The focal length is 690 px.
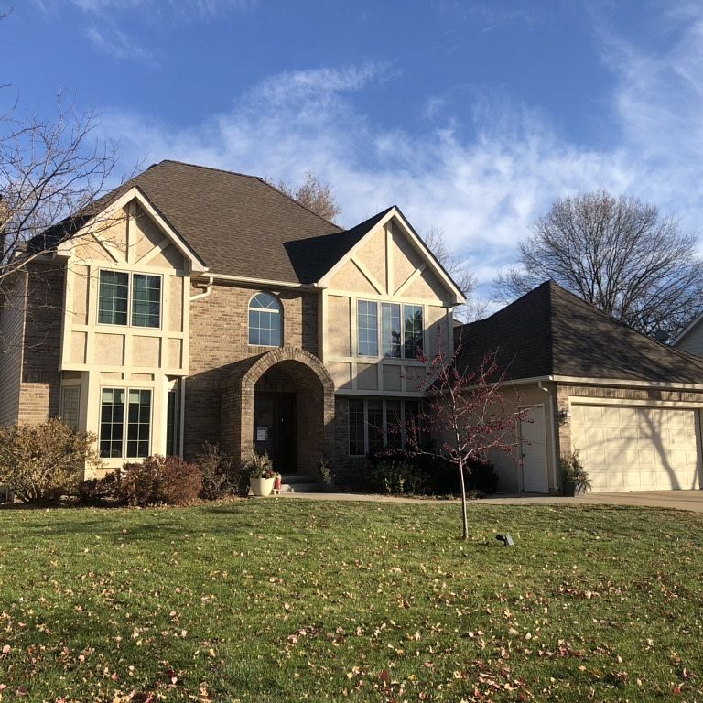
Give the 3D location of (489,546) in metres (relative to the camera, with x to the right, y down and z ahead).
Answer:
(1.96, 2.77, 9.89)

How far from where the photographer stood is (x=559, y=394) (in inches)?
681

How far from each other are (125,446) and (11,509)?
3317 millimetres

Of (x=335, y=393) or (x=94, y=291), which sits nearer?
(x=94, y=291)

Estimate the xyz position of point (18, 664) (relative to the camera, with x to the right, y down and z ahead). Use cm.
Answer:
(-248, 233, 517)

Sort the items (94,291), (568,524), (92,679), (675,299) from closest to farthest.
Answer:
(92,679) → (568,524) → (94,291) → (675,299)

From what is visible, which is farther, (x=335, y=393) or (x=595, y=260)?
(x=595, y=260)

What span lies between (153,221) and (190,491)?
6.86m

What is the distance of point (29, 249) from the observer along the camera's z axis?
1490 centimetres

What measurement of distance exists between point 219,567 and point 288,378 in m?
11.1

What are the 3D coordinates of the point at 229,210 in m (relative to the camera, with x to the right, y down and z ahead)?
(-3.74, -4.29, 21.20)

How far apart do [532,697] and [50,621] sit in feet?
13.6

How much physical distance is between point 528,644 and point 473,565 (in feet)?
9.39

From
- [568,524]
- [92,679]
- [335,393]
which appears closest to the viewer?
[92,679]

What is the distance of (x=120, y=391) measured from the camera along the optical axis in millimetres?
16297

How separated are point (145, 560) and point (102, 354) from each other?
863 cm

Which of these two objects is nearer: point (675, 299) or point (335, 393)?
point (335, 393)

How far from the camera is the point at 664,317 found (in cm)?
3575

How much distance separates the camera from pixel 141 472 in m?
13.6

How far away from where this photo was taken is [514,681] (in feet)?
16.7

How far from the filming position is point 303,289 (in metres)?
19.2

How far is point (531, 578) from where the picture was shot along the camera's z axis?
322 inches

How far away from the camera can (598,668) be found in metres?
5.33
